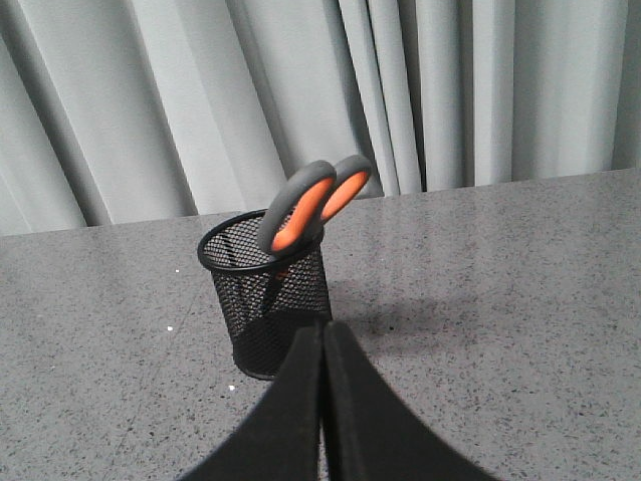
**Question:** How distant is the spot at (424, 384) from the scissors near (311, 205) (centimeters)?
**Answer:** That's roughly 14.6 cm.

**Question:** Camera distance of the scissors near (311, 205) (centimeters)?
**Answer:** I'd estimate 27.6 cm.

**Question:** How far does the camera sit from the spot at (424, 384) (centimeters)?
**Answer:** About 32.9 cm.

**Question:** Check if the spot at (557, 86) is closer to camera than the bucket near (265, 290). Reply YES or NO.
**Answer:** NO

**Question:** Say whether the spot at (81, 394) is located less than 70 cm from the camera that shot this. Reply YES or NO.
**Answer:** YES

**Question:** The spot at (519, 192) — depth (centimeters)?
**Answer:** Estimated at 55.6 cm.

